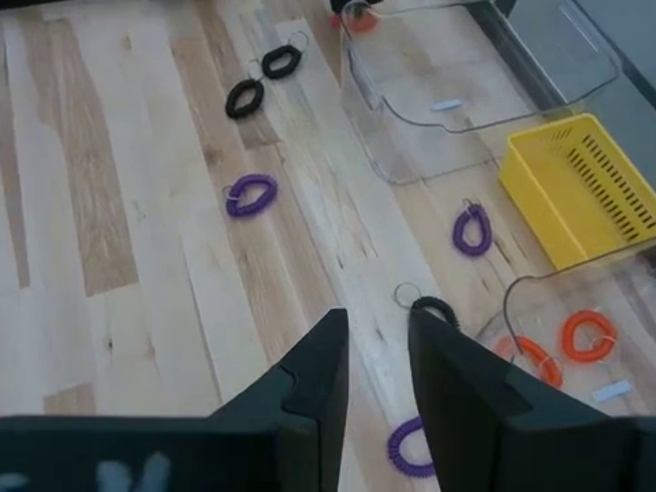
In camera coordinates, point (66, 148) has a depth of 0.458 m.
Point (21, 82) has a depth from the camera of 0.491 m.
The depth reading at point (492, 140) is 0.507 m.
